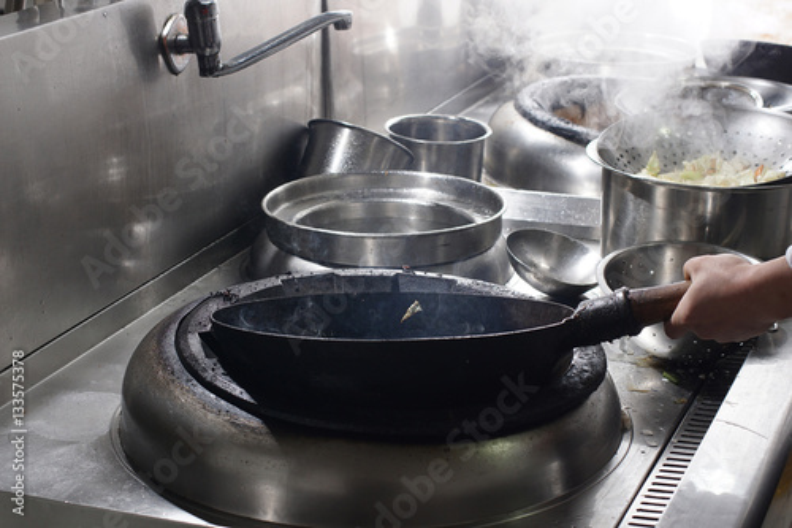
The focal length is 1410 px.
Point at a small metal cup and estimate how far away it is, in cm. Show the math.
Pixel: (349, 149)
Endpoints: (306, 146), (412, 156)
Span in pixels = √((412 − 306)² + (156 − 146)²) = 106 px
Actual span ≈ 15.0 cm
Distance from the camera = focal length × actual span / span in pixels = 1410 × 15.0 / 106 = 199.5 cm
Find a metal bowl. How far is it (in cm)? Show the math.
Pixel: (382, 219)
Endpoints: (268, 219), (499, 219)
Span in pixels = 499 − 268 = 231 px
Actual span ≈ 30.6 cm
Distance from the camera = focal length × actual span / span in pixels = 1410 × 30.6 / 231 = 186.8 cm
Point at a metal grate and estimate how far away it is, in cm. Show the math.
Pixel: (685, 443)
Endpoints: (635, 527), (751, 341)
Span in pixels = √((751 − 635)² + (527 − 341)²) = 219 px
Actual span ≈ 23.1 cm
Distance from the camera = focal length × actual span / span in pixels = 1410 × 23.1 / 219 = 148.7 cm
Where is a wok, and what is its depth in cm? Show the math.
Pixel: (418, 344)
Endpoints: (219, 359), (670, 311)
Span in pixels = √((670 − 219)² + (359 − 311)²) = 454 px
Actual span ≈ 45.1 cm
Distance from the camera = focal length × actual span / span in pixels = 1410 × 45.1 / 454 = 140.1 cm
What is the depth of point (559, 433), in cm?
141.9
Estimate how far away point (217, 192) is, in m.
1.877
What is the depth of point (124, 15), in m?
1.660
